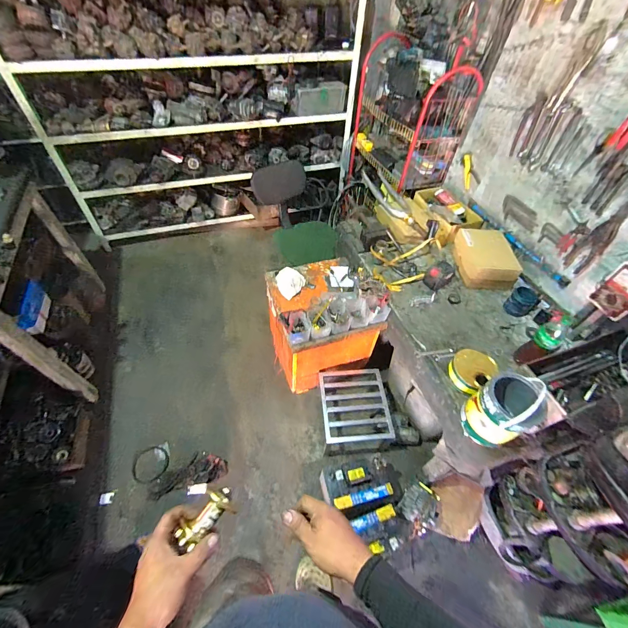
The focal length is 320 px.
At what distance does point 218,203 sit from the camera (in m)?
2.374

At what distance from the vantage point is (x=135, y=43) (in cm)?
153.4

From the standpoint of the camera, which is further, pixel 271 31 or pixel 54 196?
pixel 54 196

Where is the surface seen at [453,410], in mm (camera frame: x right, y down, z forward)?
(489, 340, 1121)

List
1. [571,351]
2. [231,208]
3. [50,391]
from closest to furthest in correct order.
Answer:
[571,351], [50,391], [231,208]

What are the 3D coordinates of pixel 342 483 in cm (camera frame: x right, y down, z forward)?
(11.2, 67.0, 126.0)

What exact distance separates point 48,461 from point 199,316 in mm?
1014

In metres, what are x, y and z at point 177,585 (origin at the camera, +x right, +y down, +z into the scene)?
(-0.180, 0.358, 0.421)

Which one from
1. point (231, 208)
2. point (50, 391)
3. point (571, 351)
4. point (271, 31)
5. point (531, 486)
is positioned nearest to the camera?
point (531, 486)

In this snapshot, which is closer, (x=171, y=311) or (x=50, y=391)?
(x=50, y=391)

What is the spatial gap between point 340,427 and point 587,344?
1088 millimetres

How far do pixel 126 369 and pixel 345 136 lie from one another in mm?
2016

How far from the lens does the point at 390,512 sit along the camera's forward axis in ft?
3.981

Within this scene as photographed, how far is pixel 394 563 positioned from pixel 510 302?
44.77 inches

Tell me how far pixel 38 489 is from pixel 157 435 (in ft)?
1.471

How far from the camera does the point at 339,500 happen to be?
1222mm

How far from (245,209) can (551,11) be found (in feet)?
6.412

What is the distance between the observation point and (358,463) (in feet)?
4.499

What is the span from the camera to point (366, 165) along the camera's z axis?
238.7cm

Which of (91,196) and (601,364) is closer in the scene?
(601,364)

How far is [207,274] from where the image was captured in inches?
87.36

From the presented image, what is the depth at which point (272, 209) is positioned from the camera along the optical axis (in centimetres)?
231.3

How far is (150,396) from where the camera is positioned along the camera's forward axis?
1.635m
